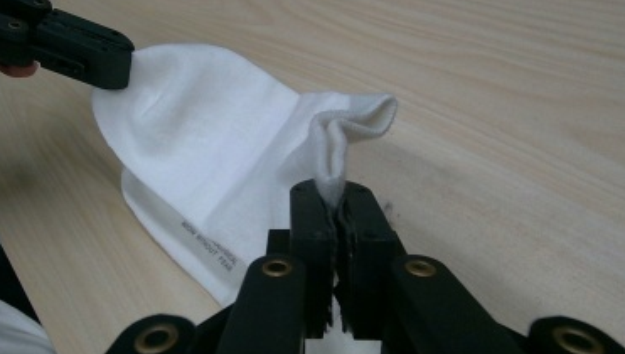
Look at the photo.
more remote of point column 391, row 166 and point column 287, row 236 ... point column 391, row 166
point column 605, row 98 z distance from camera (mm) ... 179
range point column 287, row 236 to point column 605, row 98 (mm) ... 178
